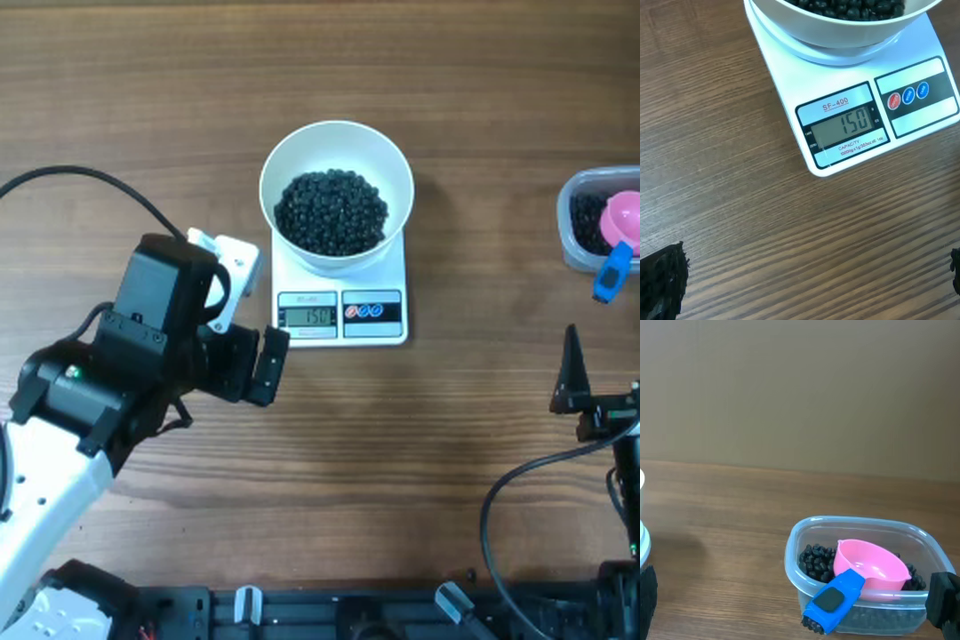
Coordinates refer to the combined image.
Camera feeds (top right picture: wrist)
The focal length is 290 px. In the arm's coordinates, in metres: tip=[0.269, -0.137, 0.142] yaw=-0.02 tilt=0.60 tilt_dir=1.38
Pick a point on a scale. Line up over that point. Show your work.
Scale: pixel (916, 53)
Where the gripper would land: (806, 223)
Gap right in the image ≈ 0.093 m
Gap up in the image ≈ 0.148 m
Image right, in the arm's axes = (cos(yaw), sin(yaw)) = (cos(-0.02), sin(-0.02)) = (1.000, -0.020)
Image up, in the arm's axes = (-sin(yaw), cos(yaw)) = (0.020, 1.000)
Move = gap right · image right + gap up · image up = 0.093 · (1.000, -0.020) + 0.148 · (0.020, 1.000) = (0.096, 0.146) m
New position = tip + move = (0.269, -0.137) + (0.096, 0.146) = (0.365, 0.009) m
Distance to move = √(0.096² + 0.146²) = 0.175 m
Lined up already (within 0.02 m)? 0.175 ≥ 0.02, so no
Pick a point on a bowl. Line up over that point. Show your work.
Bowl: pixel (836, 26)
Where the gripper would land: (806, 223)
Gap right in the image ≈ 0.011 m
Gap up in the image ≈ 0.118 m
Image right, in the arm's axes = (cos(yaw), sin(yaw)) = (cos(-0.02), sin(-0.02)) = (1.000, -0.020)
Image up, in the arm's axes = (-sin(yaw), cos(yaw)) = (0.020, 1.000)
Move = gap right · image right + gap up · image up = 0.011 · (1.000, -0.020) + 0.118 · (0.020, 1.000) = (0.013, 0.118) m
New position = tip + move = (0.269, -0.137) + (0.013, 0.118) = (0.282, -0.019) m
Distance to move = √(0.013² + 0.118²) = 0.119 m
Lined up already (within 0.02 m)? 0.119 ≥ 0.02, so no
